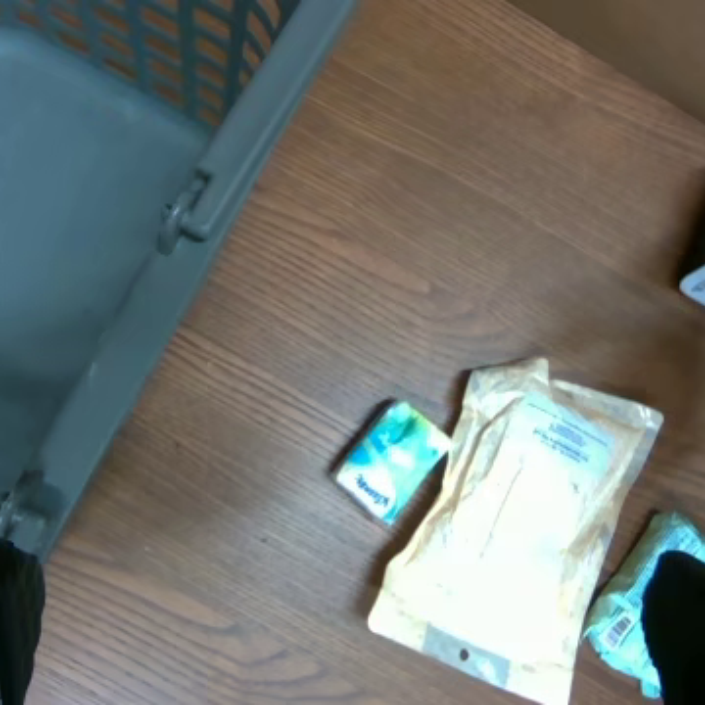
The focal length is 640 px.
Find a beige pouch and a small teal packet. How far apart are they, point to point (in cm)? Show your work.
Beige pouch: at (492, 576), depth ≈ 43.6 cm
Small teal packet: at (400, 449), depth ≈ 44.0 cm
Offset across the image ≈ 10.8 cm
Depth offset = 44.0 - 43.6 = 0.4 cm
Straight-line distance = sqrt(offset across the image^2 + depth offset^2) = sqrt(10.8^2 + 0.4^2) = 10.8 cm
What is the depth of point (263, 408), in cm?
46.0
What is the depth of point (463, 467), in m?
0.447
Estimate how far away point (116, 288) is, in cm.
43.2
